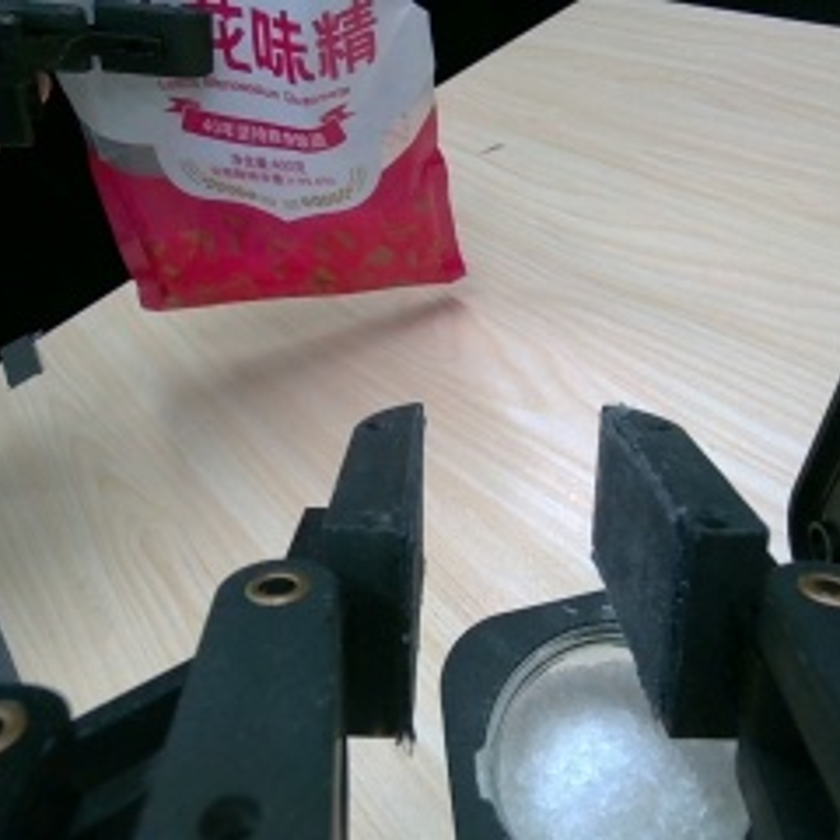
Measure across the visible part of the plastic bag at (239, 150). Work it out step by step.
Real size ≈ 14.3 cm
Edges: (91, 167), (435, 129)
Apparent size = sqrt((435 - 91)^2 + (167 - 129)^2) = 346 px
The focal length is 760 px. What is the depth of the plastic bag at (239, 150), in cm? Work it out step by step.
Distance from the camera = focal length * real size / apparent size = 760 * 14.3 / 346 = 31.4 cm
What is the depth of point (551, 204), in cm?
43.9
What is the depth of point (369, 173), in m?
0.33
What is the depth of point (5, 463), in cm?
40.6
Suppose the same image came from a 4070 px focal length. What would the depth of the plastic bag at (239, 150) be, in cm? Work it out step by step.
Distance from the camera = focal length * real size / apparent size = 4070 * 14.3 / 346 = 168.2 cm
